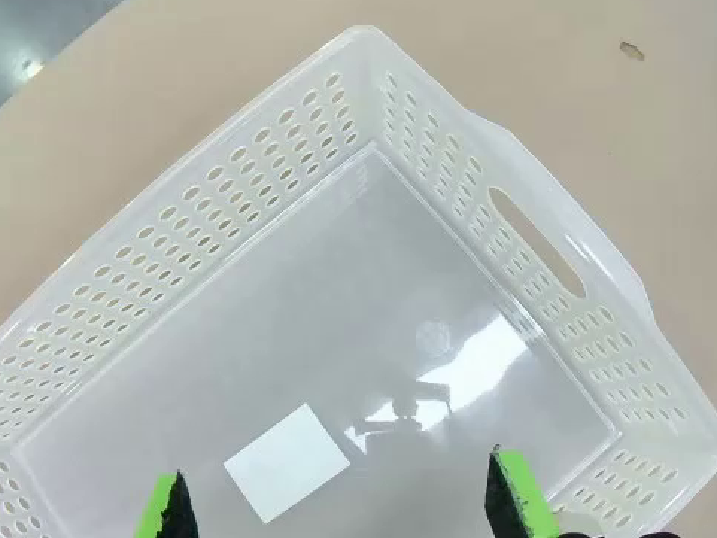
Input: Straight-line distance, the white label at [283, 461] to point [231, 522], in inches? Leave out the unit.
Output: 1.6
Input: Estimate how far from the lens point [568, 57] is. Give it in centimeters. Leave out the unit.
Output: 26.1
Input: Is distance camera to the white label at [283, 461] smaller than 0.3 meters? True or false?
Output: true
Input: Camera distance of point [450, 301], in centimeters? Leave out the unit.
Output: 24.3
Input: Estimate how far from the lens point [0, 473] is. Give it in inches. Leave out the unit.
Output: 8.8
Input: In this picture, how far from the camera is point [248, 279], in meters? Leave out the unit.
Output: 0.253
